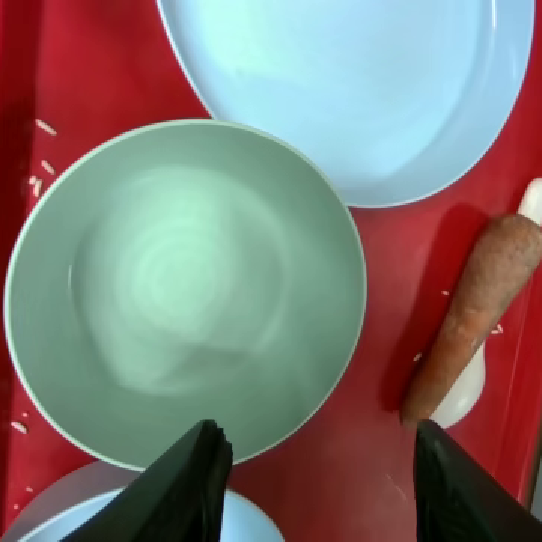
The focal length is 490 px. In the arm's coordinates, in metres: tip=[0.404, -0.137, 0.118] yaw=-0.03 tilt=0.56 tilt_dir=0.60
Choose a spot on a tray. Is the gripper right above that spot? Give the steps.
Tray: pixel (77, 62)
Going straight down, the gripper lands at: (185, 316)
Error right in the image ≈ -0.036 m
Error up in the image ≈ 0.097 m
Image right, in the arm's axes = (cos(yaw), sin(yaw)) = (cos(-0.03), sin(-0.03)) = (1.000, -0.030)
Image up, in the arm's axes = (-sin(yaw), cos(yaw)) = (0.030, 1.000)
Move = error right * image right + error up * image up = -0.036 * (1.000, -0.030) + 0.097 * (0.030, 1.000) = (-0.033, 0.098) m
Goal = tip + move = (0.404, -0.137) + (-0.033, 0.098) = (0.371, -0.039) m
Length of the move = sqrt((-0.033)^2 + 0.098^2) = 0.103 m
Lined up (within 0.02 m)? 0.103 >= 0.02, so no
